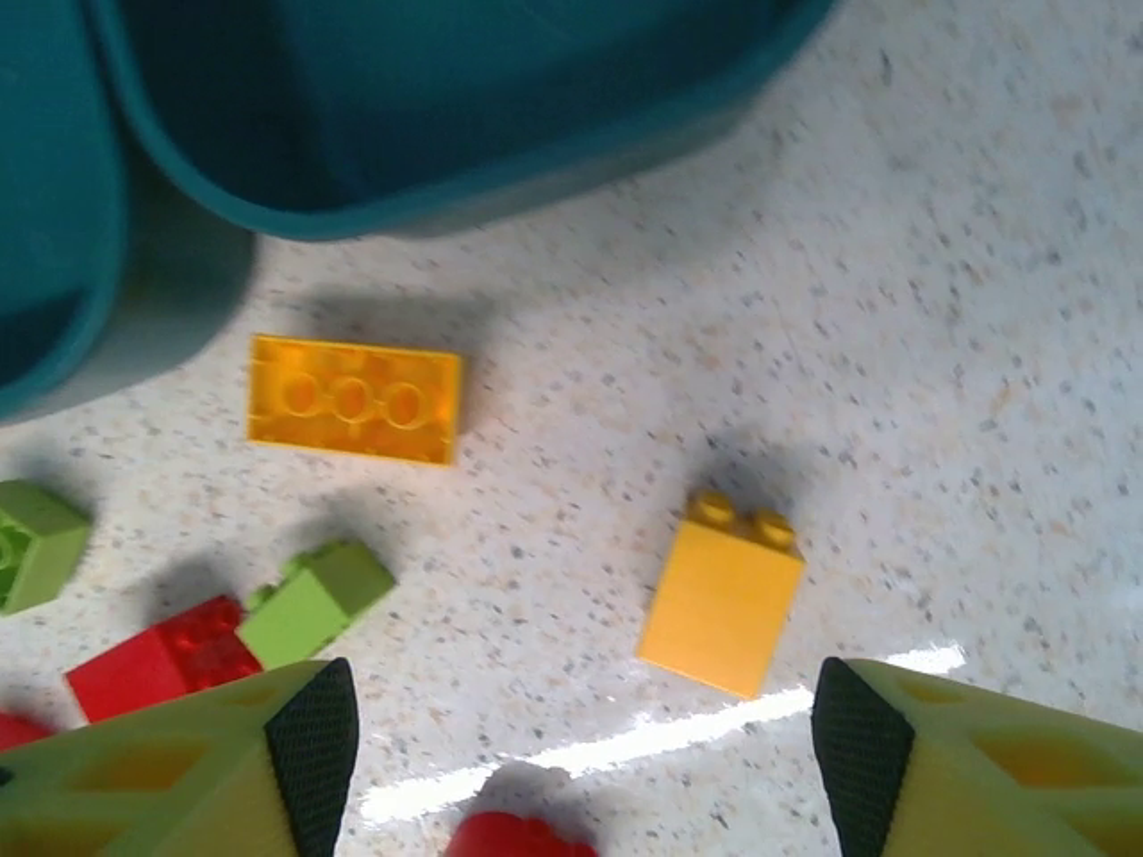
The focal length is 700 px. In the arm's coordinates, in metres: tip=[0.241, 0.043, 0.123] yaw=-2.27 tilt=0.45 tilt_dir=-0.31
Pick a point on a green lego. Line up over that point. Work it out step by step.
Green lego: at (317, 602)
Going straight down, the gripper lands at: (654, 535)
Gap right in the picture ≈ -0.090 m
Gap up in the picture ≈ -0.016 m
Picture right, in the arm's axes = (cos(yaw), sin(yaw)) = (cos(-2.27), sin(-2.27)) = (-0.644, -0.765)
Picture up, in the arm's axes = (-sin(yaw), cos(yaw)) = (0.765, -0.644)
Move = gap right × picture right + gap up × picture up = -0.090 × (-0.644, -0.765) + (-0.016) × (0.765, -0.644) = (0.046, 0.079) m
Target = tip + move = (0.241, 0.043) + (0.046, 0.079) = (0.287, 0.122) m
Distance to move = √(0.046² + 0.079²) = 0.091 m
Lined up before moving (within 0.02 m)? 0.091 ≥ 0.02, so no
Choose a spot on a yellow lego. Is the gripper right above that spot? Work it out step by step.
Yellow lego: at (718, 599)
Going straight down, the gripper lands at: (654, 535)
Gap right in the picture ≈ 0.018 m
Gap up in the picture ≈ -0.009 m
Picture right, in the arm's axes = (cos(yaw), sin(yaw)) = (cos(-2.27), sin(-2.27)) = (-0.644, -0.765)
Picture up, in the arm's axes = (-sin(yaw), cos(yaw)) = (0.765, -0.644)
Move = gap right × picture right + gap up × picture up = 0.018 × (-0.644, -0.765) + (-0.009) × (0.765, -0.644) = (-0.018, -0.008) m
Target = tip + move = (0.241, 0.043) + (-0.018, -0.008) = (0.223, 0.035) m
Distance to move = √((-0.018)² + (-0.008)²) = 0.01970 m
Lined up (within 0.02 m)? 0.01970 < 0.02, so yes
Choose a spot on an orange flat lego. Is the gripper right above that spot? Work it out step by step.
Orange flat lego: at (354, 399)
Going straight down, the gripper lands at: (654, 535)
Gap right in the picture ≈ -0.083 m
Gap up in the picture ≈ 0.041 m
Picture right, in the arm's axes = (cos(yaw), sin(yaw)) = (cos(-2.27), sin(-2.27)) = (-0.644, -0.765)
Picture up, in the arm's axes = (-sin(yaw), cos(yaw)) = (0.765, -0.644)
Move = gap right × picture right + gap up × picture up = -0.083 × (-0.644, -0.765) + 0.041 × (0.765, -0.644) = (0.085, 0.037) m
Target = tip + move = (0.241, 0.043) + (0.085, 0.037) = (0.326, 0.080) m
Distance to move = √(0.085² + 0.037²) = 0.093 m
Lined up (within 0.02 m)? 0.093 ≥ 0.02, so no
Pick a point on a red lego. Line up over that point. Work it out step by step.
Red lego: at (163, 659)
Going straight down, the gripper lands at: (654, 535)
Gap right in the picture ≈ -0.141 m
Gap up in the picture ≈ -0.035 m
Picture right, in the arm's axes = (cos(yaw), sin(yaw)) = (cos(-2.27), sin(-2.27)) = (-0.644, -0.765)
Picture up, in the arm's axes = (-sin(yaw), cos(yaw)) = (0.765, -0.644)
Move = gap right × picture right + gap up × picture up = -0.141 × (-0.644, -0.765) + (-0.035) × (0.765, -0.644) = (0.064, 0.130) m
Target = tip + move = (0.241, 0.043) + (0.064, 0.130) = (0.305, 0.173) m
Distance to move = √(0.064² + 0.130²) = 0.145 m
Lined up before moving (within 0.02 m)? 0.145 ≥ 0.02, so no
